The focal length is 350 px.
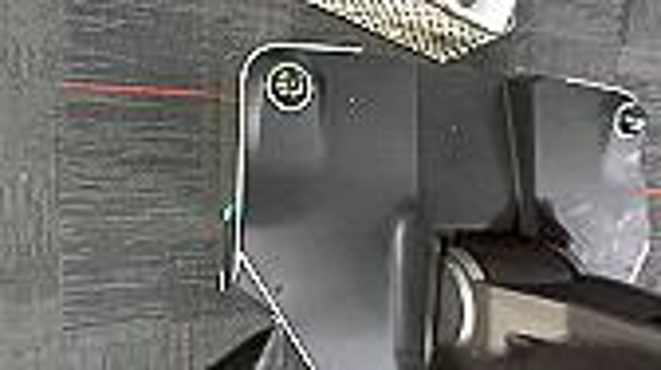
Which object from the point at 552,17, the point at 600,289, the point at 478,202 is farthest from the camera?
the point at 552,17

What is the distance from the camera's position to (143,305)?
0.646m

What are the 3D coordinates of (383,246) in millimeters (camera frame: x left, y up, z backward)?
(-72, -64, -439)

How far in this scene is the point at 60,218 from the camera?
593mm

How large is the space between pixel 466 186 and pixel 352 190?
0.190 m

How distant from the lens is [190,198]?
650 millimetres

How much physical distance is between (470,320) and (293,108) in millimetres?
307

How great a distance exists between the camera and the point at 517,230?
52.7 centimetres

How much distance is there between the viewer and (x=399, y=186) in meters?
0.449

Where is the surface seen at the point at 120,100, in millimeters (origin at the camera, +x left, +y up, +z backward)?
(352, 162, -601)

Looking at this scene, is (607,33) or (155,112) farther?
(607,33)

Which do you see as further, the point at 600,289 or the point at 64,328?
the point at 64,328

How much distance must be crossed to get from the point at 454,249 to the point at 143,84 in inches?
22.34

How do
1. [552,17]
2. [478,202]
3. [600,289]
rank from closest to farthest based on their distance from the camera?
[600,289]
[478,202]
[552,17]

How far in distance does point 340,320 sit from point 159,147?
0.442 m

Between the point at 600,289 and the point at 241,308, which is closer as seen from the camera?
the point at 600,289

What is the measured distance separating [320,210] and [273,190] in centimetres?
6.0

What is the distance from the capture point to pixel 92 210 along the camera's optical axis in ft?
1.987

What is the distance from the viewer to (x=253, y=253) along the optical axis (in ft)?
1.297

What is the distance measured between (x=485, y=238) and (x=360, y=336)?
8.73 inches

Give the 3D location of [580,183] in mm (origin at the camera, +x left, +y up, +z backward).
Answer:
(-389, 18, -535)

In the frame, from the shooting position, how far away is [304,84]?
40.9 cm

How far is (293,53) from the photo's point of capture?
417 millimetres
